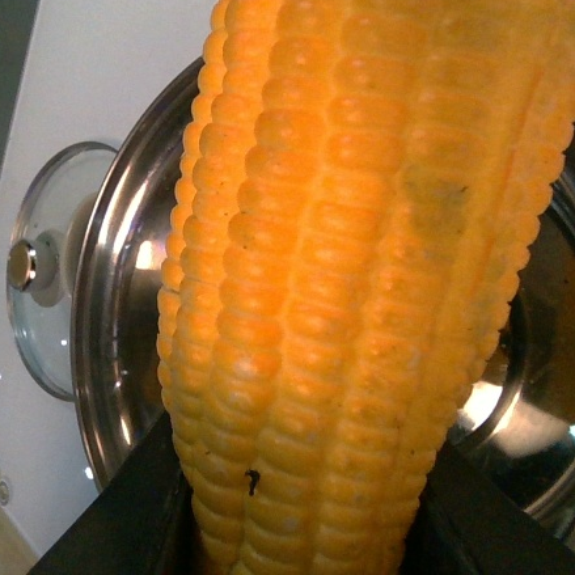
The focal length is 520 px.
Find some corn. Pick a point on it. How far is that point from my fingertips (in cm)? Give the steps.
Where the fingertips would meet: pixel (280, 384), depth ≈ 10.0 cm
Corn: pixel (392, 97), depth ≈ 5.8 cm
Ahead = object depth - fingertip depth = 5.8 - 10.0 = -4.2 cm
Right of the fingertips ≈ 0.9 cm
Down from the fingertips ≈ -4.1 cm
Total distance = √(ahead² + right² + down²) = √((-4.2)² + 0.9² + (-4.1)²) = 5.9 cm
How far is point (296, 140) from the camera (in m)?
0.061
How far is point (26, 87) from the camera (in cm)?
56.5
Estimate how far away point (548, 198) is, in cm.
6.6
